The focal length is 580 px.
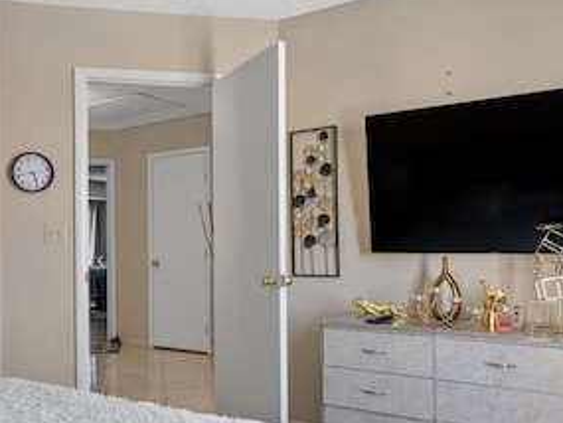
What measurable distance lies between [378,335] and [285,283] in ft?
1.62

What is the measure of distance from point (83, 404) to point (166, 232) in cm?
430

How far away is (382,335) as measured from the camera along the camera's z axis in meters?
2.65

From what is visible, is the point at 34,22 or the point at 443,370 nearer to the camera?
the point at 443,370

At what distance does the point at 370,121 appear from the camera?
303 cm

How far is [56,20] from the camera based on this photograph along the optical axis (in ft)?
10.6

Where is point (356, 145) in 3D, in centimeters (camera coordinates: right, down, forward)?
(41, -35, 324)

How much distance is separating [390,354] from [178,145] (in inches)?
150

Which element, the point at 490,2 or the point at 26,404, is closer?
the point at 26,404

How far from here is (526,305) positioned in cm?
271

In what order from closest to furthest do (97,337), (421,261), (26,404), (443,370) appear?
(26,404)
(443,370)
(421,261)
(97,337)

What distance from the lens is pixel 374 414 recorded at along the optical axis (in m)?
2.66

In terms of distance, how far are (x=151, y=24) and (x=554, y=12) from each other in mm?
2081

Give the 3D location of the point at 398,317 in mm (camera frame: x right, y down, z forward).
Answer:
(566, 523, 2826)

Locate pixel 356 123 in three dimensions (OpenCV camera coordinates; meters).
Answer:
(0.41, -0.47, 3.25)

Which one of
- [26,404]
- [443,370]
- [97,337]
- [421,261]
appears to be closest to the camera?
[26,404]

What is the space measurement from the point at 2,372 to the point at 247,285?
56.5 inches

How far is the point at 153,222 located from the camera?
6.00 metres

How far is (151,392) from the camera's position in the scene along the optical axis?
14.0 feet

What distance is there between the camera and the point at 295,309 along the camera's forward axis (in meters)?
3.40

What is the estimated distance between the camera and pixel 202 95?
199 inches

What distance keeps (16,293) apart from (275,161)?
162 centimetres
